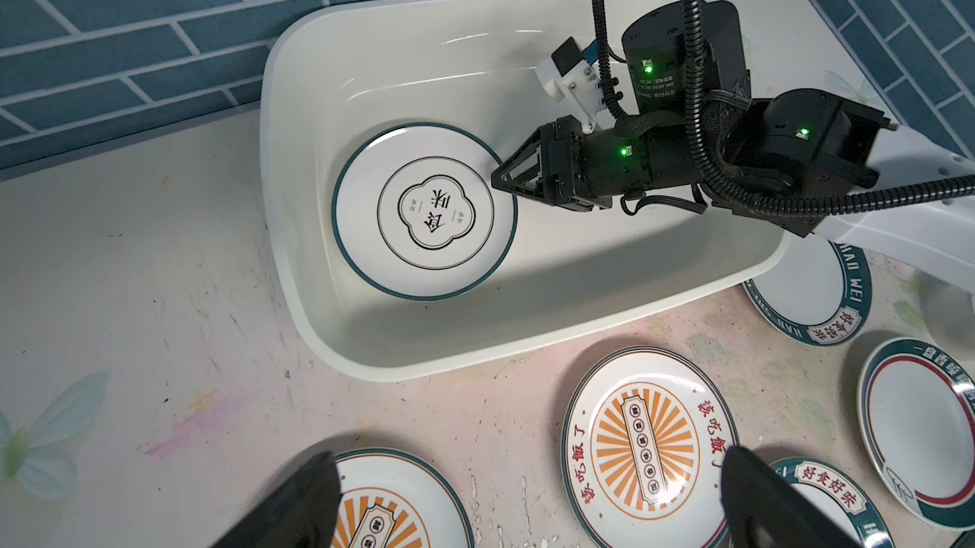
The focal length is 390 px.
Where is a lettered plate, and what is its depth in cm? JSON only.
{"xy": [401, 514], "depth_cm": 32.5}
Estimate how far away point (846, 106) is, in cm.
24.1
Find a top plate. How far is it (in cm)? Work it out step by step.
Pixel: (425, 229)
Endpoints: (387, 131), (458, 294)
Span in the image = √((458 - 387)² + (294 - 131)²) = 178 px
Actual span ≈ 18.2 cm
Distance = focal length × actual span / span in the image = 390 × 18.2 / 178 = 39.9 cm
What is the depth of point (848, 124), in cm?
24.1
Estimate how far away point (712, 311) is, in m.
0.439
